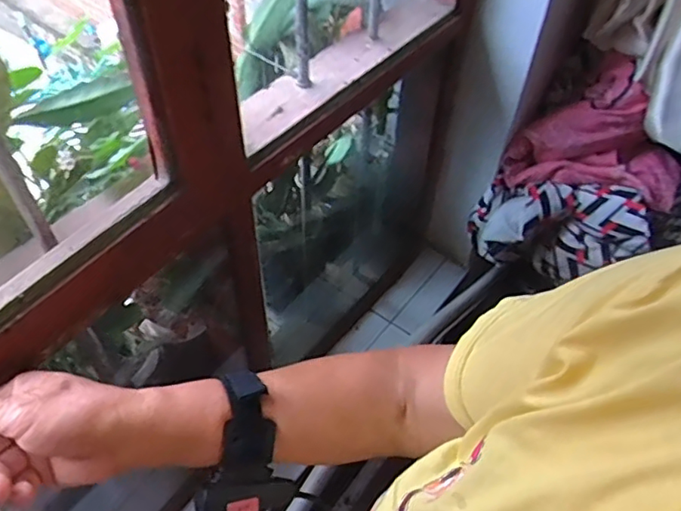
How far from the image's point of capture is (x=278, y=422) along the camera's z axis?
407 mm

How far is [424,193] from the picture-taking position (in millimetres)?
1023

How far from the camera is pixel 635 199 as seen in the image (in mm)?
812

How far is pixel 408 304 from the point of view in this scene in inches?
39.81

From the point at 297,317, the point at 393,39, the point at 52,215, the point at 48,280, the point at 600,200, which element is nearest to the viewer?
the point at 48,280

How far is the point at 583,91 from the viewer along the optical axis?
2.753ft

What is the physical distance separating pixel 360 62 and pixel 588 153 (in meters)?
0.415

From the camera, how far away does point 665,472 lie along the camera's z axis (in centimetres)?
21.2

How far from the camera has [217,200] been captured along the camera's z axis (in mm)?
520

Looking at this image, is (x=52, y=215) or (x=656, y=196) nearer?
(x=52, y=215)

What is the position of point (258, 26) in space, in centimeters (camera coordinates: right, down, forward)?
(-9.7, -27.0, 67.3)

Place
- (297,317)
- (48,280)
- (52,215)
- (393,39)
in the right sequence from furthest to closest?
(297,317) > (393,39) > (52,215) > (48,280)

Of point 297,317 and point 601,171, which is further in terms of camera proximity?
point 297,317

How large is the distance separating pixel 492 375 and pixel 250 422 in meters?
0.173

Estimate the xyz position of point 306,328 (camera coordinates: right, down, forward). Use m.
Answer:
(-0.056, 0.122, 0.956)

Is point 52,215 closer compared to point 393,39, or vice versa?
point 52,215

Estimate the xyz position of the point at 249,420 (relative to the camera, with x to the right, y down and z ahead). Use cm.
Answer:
(-6.4, 11.6, 40.0)

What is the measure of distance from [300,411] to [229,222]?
0.760 ft

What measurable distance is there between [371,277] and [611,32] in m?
0.527

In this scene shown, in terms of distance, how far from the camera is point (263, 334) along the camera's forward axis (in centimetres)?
74.7

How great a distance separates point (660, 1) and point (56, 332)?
77.1cm

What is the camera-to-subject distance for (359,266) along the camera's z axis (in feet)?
3.387

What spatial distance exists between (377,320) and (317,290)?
0.119m
